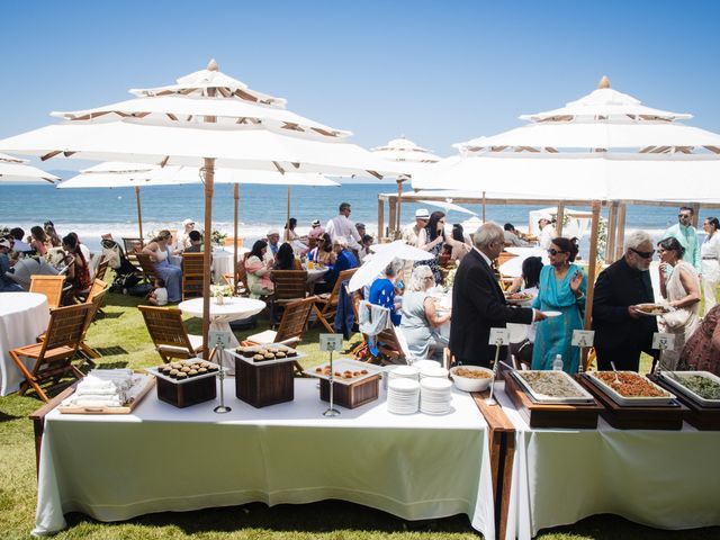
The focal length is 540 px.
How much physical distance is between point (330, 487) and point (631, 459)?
1852 mm

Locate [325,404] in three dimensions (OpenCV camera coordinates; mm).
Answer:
(-227, 891, 3574)

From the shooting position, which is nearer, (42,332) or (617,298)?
(617,298)

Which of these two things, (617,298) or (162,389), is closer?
(162,389)

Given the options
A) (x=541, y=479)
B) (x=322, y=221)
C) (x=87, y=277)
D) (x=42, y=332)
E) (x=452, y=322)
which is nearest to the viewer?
(x=541, y=479)

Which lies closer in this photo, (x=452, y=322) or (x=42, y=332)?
(x=452, y=322)

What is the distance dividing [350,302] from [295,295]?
89cm

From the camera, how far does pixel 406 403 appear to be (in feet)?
11.0

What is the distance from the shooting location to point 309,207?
64875 millimetres

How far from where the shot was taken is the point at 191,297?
1016 cm

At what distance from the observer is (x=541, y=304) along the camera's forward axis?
4.80 metres

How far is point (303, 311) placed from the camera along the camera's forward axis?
20.5 feet

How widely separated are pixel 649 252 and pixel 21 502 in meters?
5.01

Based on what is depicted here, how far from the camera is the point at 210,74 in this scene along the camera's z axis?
13.3 feet

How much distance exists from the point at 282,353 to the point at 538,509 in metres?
1.84

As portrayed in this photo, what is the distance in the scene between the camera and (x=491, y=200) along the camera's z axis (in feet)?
39.0

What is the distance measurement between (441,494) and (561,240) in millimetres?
2392

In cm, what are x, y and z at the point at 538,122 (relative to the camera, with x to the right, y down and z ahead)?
(144, -120, 436)

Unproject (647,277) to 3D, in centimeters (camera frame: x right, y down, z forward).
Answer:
(247, 6, 462)

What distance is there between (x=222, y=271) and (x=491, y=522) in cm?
929

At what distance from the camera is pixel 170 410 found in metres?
3.42

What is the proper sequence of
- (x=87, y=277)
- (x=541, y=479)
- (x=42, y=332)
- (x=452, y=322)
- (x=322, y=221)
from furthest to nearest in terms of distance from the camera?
(x=322, y=221)
(x=87, y=277)
(x=42, y=332)
(x=452, y=322)
(x=541, y=479)

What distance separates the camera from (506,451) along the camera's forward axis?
3.19 metres
